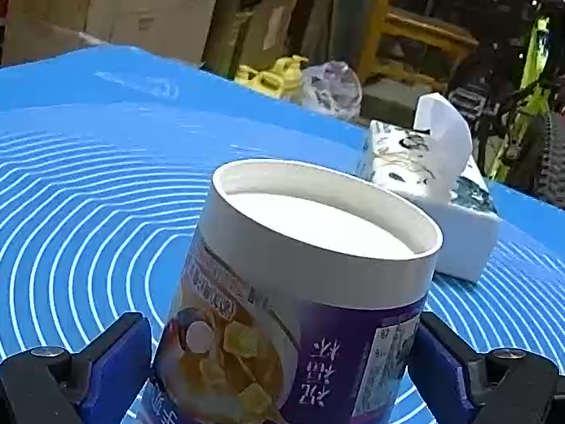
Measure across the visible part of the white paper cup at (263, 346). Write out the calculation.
Actual size ≈ 4.9 cm
Edges: (167, 317), (398, 388)
Apparent size = √((398 − 167)² + (388 − 317)²) = 242 px
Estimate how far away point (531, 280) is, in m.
0.413
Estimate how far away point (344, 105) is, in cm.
186.6
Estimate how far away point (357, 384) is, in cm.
11.1
